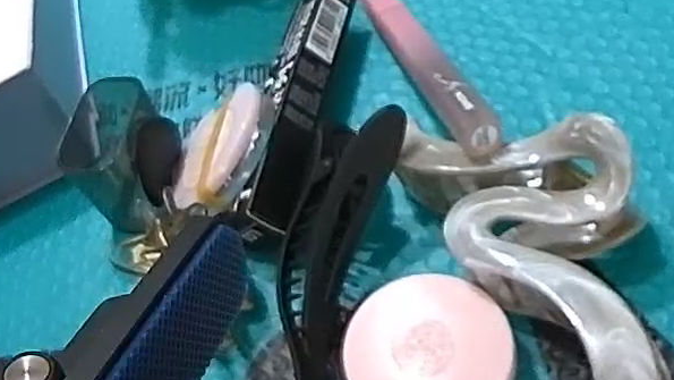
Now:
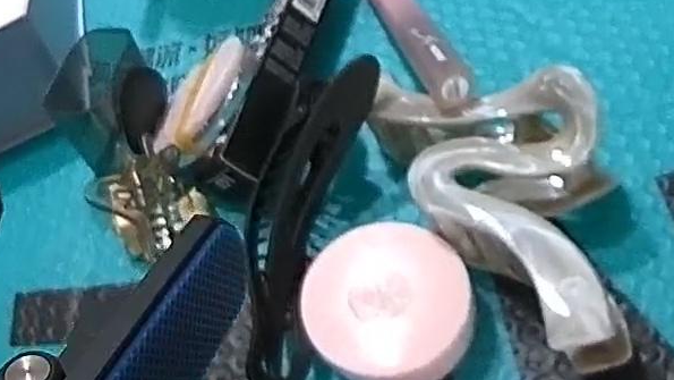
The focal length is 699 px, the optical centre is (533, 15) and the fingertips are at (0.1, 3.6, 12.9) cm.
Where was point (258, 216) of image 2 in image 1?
[289, 270]
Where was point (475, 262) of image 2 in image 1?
[512, 308]
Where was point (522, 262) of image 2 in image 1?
[564, 312]
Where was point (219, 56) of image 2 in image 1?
[234, 103]
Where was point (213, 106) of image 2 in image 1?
[235, 158]
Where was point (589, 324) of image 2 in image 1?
[636, 373]
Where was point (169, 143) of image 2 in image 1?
[192, 199]
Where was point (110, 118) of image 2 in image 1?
[125, 169]
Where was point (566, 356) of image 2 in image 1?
out of view
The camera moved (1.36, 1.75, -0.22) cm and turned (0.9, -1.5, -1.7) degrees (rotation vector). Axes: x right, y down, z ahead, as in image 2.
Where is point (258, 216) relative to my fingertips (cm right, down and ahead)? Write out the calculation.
Match in image 1: (289, 270)
Lens distortion: too large to triangulate
Depth ≈ 20.7 cm
Right of the camera ≈ -8.9 cm
Down from the camera ≈ 6.5 cm
Offset = (right, down, depth) − fingertips = (-8.9, 6.5, 20.7) − (0.1, 3.6, 12.9) = (-9.0, 2.9, 7.8) cm
Is that point where the fingertips would close? no
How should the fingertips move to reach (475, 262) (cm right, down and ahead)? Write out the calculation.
Match in image 1: (512, 308)
Lens distortion: too large to triangulate
Depth ≈ 19.9 cm
Right of the camera ≈ -1.7 cm
Down from the camera ≈ 7.4 cm
Offset = (right, down, depth) − fingertips = (-1.7, 7.4, 19.9) − (0.1, 3.6, 12.9) = (-1.8, 3.8, 7.0) cm
Is that point where the fingertips would close? no
